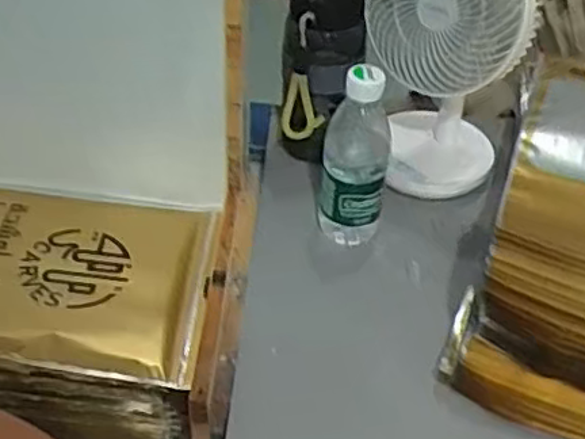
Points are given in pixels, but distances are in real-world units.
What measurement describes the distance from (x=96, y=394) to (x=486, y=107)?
809 millimetres

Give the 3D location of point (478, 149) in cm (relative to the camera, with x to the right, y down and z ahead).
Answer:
(19.6, -7.4, 81.8)

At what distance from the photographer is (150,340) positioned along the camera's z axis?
2.405 feet

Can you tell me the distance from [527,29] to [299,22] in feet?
0.664

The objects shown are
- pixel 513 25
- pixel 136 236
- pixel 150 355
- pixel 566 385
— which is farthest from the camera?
pixel 136 236

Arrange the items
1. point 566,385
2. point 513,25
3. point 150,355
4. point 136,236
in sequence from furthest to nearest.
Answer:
point 136,236 → point 150,355 → point 513,25 → point 566,385

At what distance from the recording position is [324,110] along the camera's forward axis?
78.9cm

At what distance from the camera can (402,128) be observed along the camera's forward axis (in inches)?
32.80

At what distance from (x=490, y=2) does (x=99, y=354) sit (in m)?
0.474

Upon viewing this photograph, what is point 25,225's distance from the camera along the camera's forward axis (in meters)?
0.811

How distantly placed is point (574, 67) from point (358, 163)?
0.344m

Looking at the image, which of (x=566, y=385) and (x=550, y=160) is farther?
(x=550, y=160)

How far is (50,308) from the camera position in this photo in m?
0.745

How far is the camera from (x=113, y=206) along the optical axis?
0.865m

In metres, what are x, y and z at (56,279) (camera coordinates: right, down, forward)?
(-0.238, 0.061, 0.772)

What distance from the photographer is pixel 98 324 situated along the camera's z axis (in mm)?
740

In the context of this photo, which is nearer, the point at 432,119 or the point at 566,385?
the point at 566,385

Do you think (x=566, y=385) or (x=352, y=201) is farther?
(x=352, y=201)

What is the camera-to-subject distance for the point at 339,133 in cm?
71.8

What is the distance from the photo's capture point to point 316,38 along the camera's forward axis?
74.2 cm

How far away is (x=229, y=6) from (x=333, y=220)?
0.215 m

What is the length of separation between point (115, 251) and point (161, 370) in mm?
155

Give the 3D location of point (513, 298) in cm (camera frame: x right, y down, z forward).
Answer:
(17.2, 6.2, 60.1)
